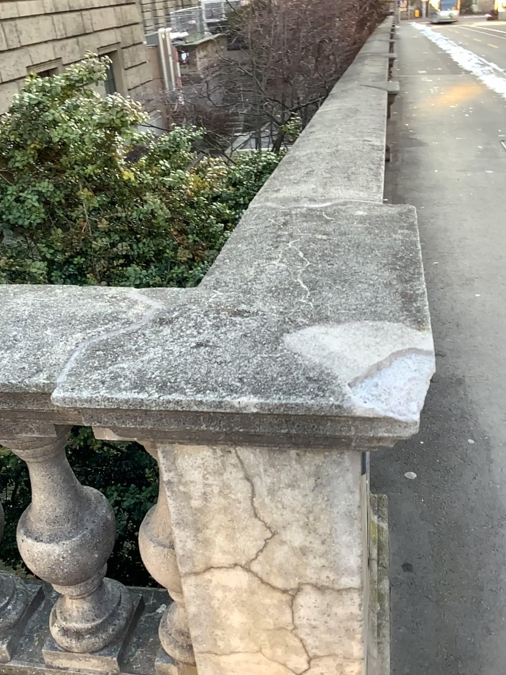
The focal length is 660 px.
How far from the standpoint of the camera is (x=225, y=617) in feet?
4.21

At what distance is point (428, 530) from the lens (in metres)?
2.10

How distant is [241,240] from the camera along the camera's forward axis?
56.8 inches

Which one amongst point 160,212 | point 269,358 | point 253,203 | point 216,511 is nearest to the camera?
point 269,358

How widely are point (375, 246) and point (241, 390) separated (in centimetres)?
58

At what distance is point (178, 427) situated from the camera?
3.25ft

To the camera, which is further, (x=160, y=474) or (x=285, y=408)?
(x=160, y=474)

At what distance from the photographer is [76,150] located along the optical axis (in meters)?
2.52

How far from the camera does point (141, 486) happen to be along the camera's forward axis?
7.32ft

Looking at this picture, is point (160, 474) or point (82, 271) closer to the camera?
point (160, 474)

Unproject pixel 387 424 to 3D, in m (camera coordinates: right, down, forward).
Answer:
(0.18, 0.12, 0.89)

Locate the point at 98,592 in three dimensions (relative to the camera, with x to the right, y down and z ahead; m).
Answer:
(-0.35, 0.58, 1.50)

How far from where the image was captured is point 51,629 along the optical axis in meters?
1.52

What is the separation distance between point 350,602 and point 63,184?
212 cm

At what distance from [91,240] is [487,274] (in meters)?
2.49

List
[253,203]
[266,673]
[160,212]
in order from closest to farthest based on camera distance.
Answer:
[266,673] → [253,203] → [160,212]

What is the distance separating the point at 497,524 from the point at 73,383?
1634mm

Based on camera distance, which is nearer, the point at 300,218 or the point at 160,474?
the point at 160,474

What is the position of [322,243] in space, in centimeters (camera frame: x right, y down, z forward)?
(14, -20, 137)

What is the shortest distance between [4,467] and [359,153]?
1734mm

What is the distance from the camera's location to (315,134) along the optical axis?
2.62m

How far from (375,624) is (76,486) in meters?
0.78

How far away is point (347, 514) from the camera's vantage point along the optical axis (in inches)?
43.5
